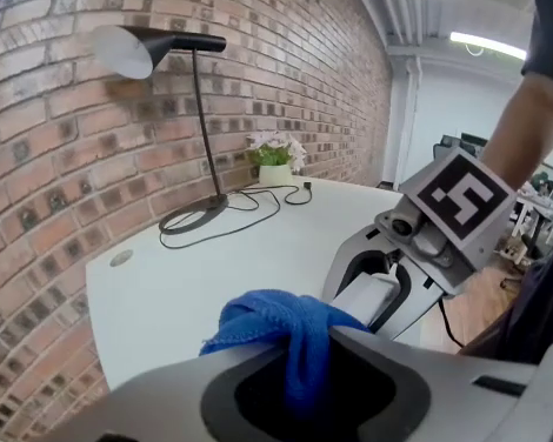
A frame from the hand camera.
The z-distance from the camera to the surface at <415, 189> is 117 mm.
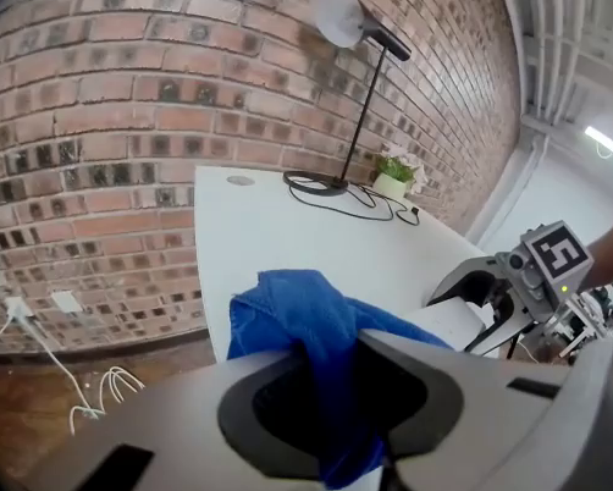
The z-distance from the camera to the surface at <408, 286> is 232 mm.
